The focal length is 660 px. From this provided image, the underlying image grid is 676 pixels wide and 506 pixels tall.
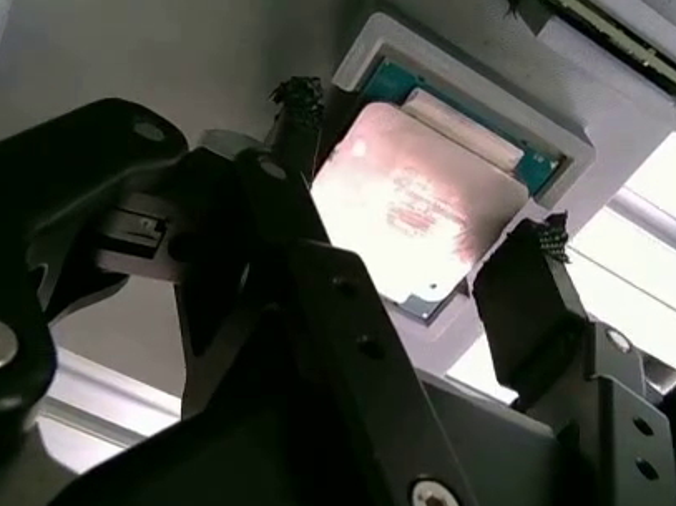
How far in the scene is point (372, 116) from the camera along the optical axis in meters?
0.14

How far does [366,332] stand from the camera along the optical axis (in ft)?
0.27

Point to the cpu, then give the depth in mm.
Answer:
(409, 201), 145 mm

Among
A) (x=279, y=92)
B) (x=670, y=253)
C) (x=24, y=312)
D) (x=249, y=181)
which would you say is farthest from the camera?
(x=670, y=253)

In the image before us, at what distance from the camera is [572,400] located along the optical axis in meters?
0.10

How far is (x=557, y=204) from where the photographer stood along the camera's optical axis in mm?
160

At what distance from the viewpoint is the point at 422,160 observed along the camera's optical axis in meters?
0.14

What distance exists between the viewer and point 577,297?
5.00 inches

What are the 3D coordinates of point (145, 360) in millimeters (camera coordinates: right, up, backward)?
(-57, -32, -200)

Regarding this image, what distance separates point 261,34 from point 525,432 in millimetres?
99

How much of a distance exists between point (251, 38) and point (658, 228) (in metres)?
0.12

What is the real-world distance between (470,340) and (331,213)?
0.216ft

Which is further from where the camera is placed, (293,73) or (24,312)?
(293,73)

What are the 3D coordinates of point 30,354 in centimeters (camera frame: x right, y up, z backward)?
(-3.0, -1.0, -6.5)

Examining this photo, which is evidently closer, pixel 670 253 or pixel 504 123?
pixel 504 123

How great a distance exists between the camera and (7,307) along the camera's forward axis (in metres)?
0.07

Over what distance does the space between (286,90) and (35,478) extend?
0.307 ft

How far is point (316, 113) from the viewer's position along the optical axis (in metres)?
0.14
